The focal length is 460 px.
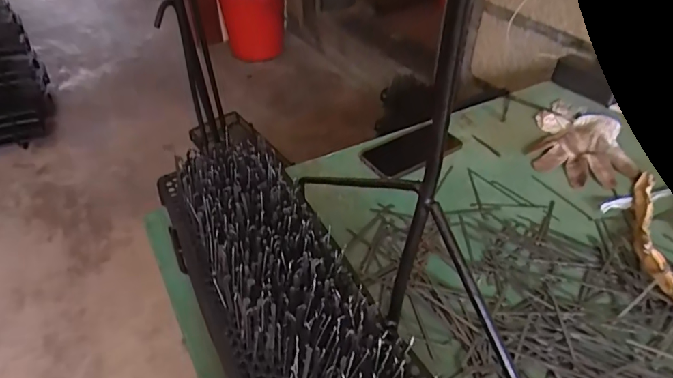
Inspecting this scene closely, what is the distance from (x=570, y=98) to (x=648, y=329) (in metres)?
0.52

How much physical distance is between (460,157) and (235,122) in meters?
0.81

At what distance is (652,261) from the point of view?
21.64 inches

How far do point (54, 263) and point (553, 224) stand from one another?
136.8 centimetres

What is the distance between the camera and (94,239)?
4.860 feet

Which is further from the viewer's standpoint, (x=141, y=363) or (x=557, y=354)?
(x=141, y=363)

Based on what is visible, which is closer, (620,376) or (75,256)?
(620,376)

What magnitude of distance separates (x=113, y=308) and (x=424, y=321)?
103.5 centimetres

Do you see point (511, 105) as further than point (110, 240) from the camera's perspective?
No

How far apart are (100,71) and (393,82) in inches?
68.77

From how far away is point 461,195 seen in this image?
0.67 metres

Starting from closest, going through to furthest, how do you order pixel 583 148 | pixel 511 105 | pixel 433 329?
pixel 433 329
pixel 583 148
pixel 511 105

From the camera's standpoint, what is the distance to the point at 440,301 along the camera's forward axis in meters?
0.52

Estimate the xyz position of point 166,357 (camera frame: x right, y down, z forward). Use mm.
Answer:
(-417, 415, 1121)

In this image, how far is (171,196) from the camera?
1.826 feet

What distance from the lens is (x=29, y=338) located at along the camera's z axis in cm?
121.1

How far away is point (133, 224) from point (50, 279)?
0.27 m

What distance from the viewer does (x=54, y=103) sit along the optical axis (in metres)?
2.23

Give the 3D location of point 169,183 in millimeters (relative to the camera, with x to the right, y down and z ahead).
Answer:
(-199, -7, 544)

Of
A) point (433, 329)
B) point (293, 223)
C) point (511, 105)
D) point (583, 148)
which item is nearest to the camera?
point (293, 223)

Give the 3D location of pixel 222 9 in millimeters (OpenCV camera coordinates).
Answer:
(-555, -870, 2214)

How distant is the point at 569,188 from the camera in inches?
27.17

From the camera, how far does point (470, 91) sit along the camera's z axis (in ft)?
5.20
